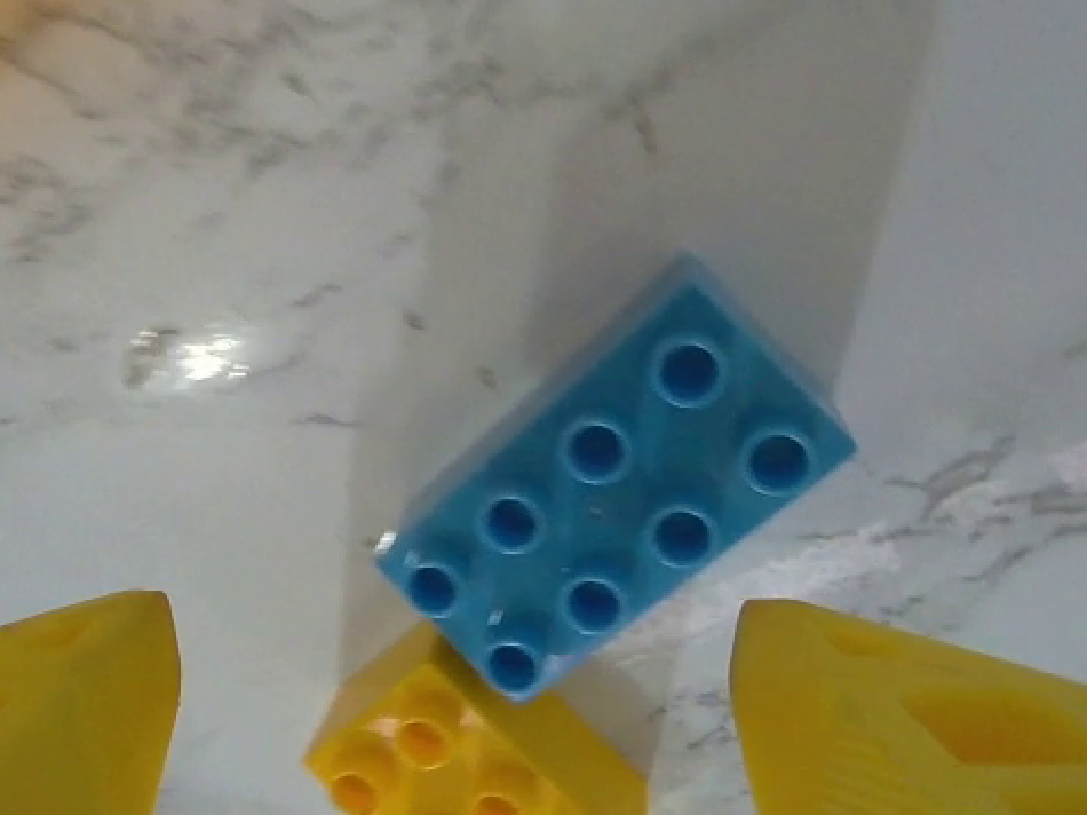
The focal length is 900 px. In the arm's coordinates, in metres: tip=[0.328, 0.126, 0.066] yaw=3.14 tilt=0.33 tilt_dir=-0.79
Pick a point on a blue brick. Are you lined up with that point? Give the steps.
Blue brick: at (616, 477)
Where the gripper would land: (509, 518)
Offset right in the picture ≈ 0.014 m
Offset up in the picture ≈ 0.007 m
Picture right, in the arm's axes = (cos(yaw), sin(yaw)) = (cos(3.14), sin(3.14)) = (-1.000, 0.002)
Picture up, in the arm's axes = (-sin(yaw), cos(yaw)) = (-0.002, -1.000)
Move = offset right × picture right + offset up × picture up = 0.014 × (-1.000, 0.002) + 0.007 × (-0.002, -1.000) = (-0.014, -0.007) m
Target = tip + move = (0.328, 0.126) + (-0.014, -0.007) = (0.314, 0.119) m
Distance to move = √((-0.014)² + (-0.007)²) = 0.016 m
Lined up (within 0.02 m)? 0.016 < 0.02, so yes
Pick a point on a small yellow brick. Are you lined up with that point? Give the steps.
Small yellow brick: at (474, 770)
Where the gripper would land: (509, 518)
Offset right in the picture ≈ -0.006 m
Offset up in the picture ≈ -0.045 m
Picture right, in the arm's axes = (cos(yaw), sin(yaw)) = (cos(3.14), sin(3.14)) = (-1.000, 0.002)
Picture up, in the arm's axes = (-sin(yaw), cos(yaw)) = (-0.002, -1.000)
Move = offset right × picture right + offset up × picture up = -0.006 × (-1.000, 0.002) + (-0.045) × (-0.002, -1.000) = (0.006, 0.045) m
Target = tip + move = (0.328, 0.126) + (0.006, 0.045) = (0.334, 0.171) m
Distance to move = √(0.006² + 0.045²) = 0.045 m
Lined up (within 0.02 m)? 0.045 ≥ 0.02, so no
